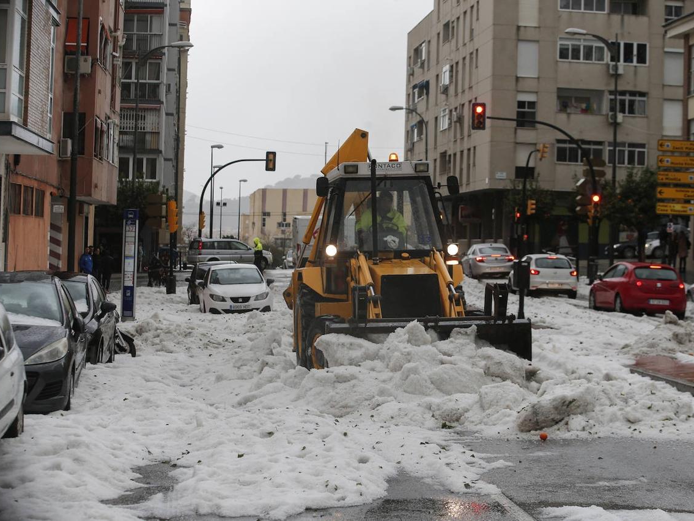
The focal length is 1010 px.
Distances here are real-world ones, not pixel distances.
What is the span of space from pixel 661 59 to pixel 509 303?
4146 centimetres

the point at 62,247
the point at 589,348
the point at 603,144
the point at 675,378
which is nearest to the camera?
the point at 675,378

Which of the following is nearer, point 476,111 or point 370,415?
point 370,415

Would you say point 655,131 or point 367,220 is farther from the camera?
point 655,131

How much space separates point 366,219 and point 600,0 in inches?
2216

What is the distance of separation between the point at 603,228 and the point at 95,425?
6128 cm

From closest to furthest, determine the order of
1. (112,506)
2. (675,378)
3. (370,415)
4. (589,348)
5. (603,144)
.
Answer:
(112,506)
(370,415)
(675,378)
(589,348)
(603,144)

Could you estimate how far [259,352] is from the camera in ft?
47.7

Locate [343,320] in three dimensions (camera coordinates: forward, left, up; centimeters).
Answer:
(1213, 4, -72)

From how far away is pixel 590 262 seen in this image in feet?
126

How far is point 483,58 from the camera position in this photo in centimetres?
6486

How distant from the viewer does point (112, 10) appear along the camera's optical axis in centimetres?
3855

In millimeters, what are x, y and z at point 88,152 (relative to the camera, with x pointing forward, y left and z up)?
(33894, 8682, 3612)

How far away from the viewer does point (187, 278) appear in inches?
1305

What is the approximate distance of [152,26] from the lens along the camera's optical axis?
227ft

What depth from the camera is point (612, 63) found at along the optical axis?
62934 millimetres

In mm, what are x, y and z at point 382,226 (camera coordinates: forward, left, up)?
(13296, -467, 443)

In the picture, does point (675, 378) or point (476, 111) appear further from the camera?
point (476, 111)

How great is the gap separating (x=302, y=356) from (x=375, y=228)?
6.35ft

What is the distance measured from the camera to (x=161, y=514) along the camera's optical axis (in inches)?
249

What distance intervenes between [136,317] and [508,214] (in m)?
42.5

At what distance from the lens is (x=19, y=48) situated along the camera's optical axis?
2270cm

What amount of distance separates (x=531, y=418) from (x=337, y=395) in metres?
2.06
